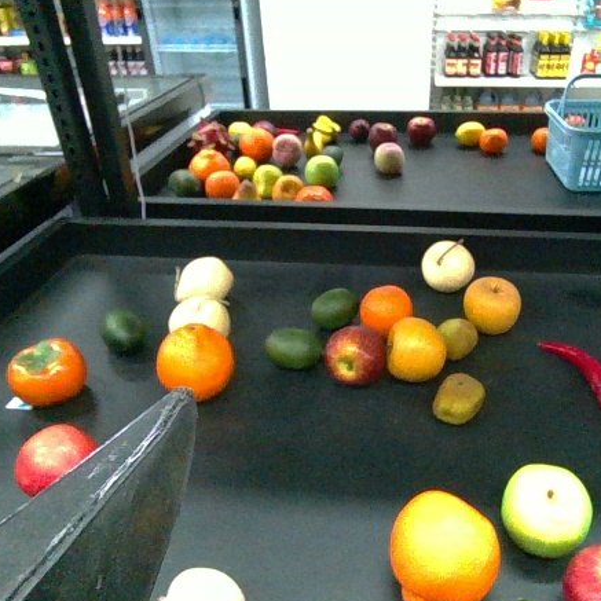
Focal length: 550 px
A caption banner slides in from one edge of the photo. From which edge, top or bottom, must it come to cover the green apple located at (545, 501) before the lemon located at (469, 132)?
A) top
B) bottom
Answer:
B)
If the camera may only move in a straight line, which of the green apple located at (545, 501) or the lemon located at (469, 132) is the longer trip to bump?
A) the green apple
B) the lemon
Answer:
B)
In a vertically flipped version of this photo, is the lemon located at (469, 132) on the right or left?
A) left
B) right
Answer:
B)
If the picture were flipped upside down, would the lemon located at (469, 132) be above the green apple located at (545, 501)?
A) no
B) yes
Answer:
A)
